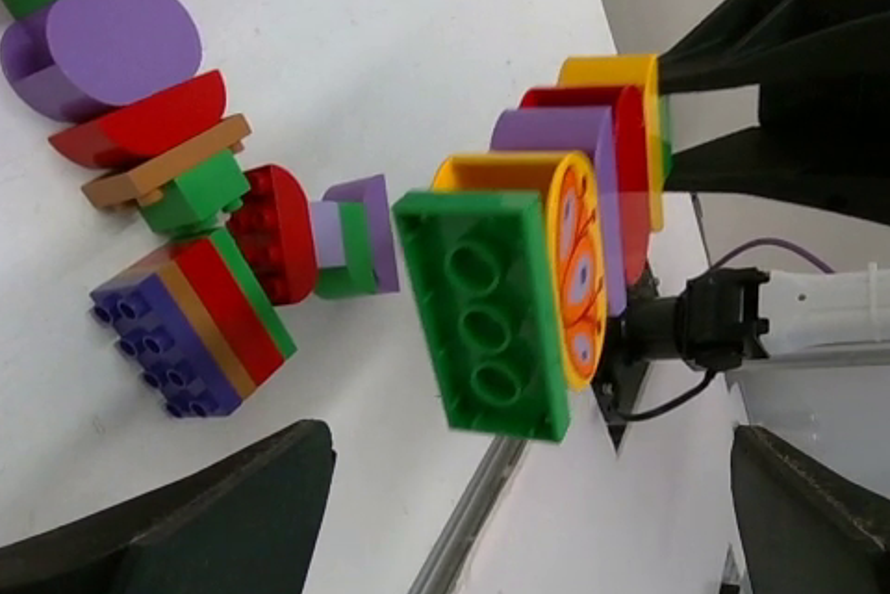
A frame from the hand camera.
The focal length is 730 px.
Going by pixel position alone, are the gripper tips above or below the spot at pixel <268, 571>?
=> Above.
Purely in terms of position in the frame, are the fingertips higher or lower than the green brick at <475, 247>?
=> Lower.
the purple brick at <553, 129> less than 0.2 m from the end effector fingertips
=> Yes.
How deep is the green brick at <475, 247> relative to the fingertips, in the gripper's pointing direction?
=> About 3.5 cm.
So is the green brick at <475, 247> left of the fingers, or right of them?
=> Left.
